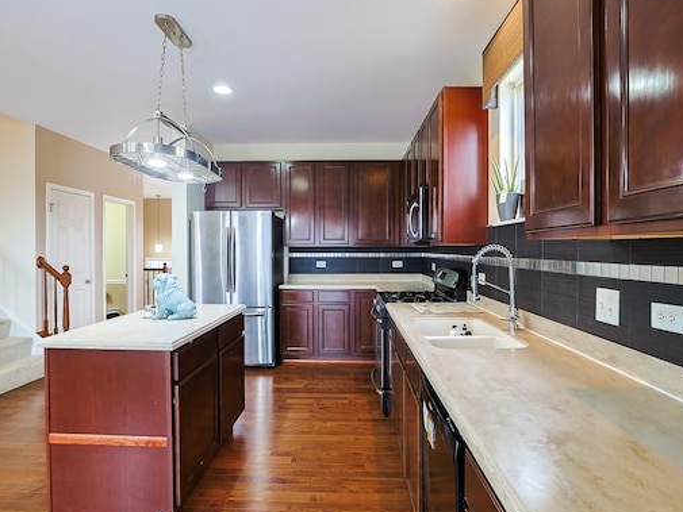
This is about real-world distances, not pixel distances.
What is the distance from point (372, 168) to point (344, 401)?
2756 mm

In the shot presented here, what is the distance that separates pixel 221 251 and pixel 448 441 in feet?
11.9

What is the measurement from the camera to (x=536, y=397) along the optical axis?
106 centimetres

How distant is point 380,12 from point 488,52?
664 mm

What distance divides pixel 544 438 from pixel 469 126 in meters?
2.12

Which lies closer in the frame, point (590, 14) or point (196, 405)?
point (590, 14)

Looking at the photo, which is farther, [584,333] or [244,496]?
[244,496]

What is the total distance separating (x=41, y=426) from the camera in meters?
2.92

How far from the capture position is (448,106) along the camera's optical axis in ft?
8.26

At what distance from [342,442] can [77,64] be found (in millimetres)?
3222

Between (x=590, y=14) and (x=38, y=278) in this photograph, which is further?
(x=38, y=278)

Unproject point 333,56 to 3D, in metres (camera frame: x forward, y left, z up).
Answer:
(2.65, 0.05, 1.35)

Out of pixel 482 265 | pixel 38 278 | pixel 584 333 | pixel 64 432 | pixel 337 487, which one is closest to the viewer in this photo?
pixel 584 333

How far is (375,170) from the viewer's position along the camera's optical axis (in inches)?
188

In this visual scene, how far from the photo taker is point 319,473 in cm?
227

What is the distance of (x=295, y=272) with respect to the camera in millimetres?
5154

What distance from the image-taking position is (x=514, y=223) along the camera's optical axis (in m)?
2.13

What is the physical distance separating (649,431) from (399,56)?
8.26 ft

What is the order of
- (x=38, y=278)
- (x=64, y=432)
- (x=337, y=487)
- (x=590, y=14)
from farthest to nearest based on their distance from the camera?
(x=38, y=278), (x=337, y=487), (x=64, y=432), (x=590, y=14)

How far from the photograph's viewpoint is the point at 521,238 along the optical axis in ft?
6.80

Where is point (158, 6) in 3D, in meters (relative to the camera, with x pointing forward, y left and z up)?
(2.12, 0.98, 1.35)

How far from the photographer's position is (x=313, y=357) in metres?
4.56

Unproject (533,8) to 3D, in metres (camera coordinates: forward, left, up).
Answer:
(1.26, -0.62, 0.80)
